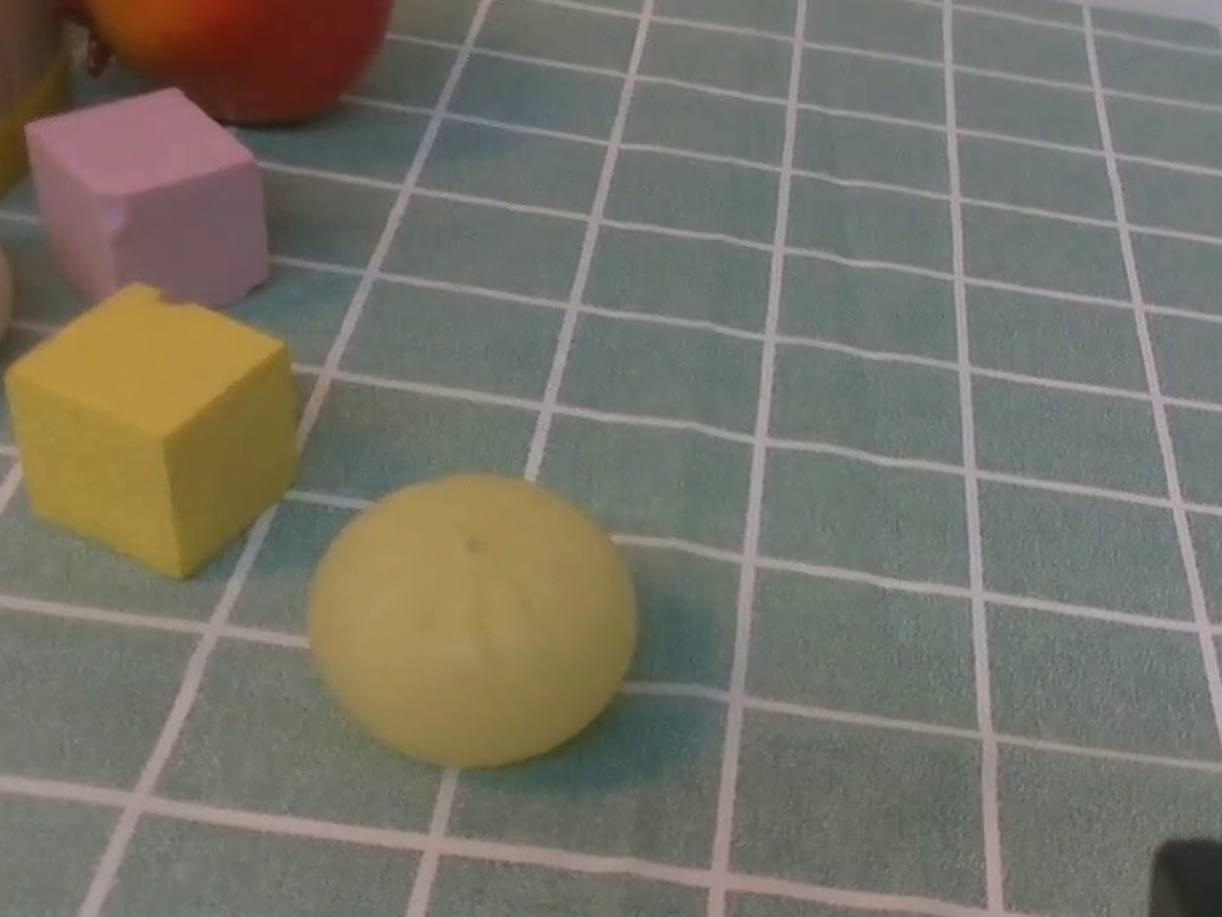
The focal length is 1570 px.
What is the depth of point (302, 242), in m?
0.382
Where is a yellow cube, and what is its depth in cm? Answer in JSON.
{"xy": [151, 396], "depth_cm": 28.0}
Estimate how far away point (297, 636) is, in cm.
29.2
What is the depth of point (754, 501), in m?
0.337
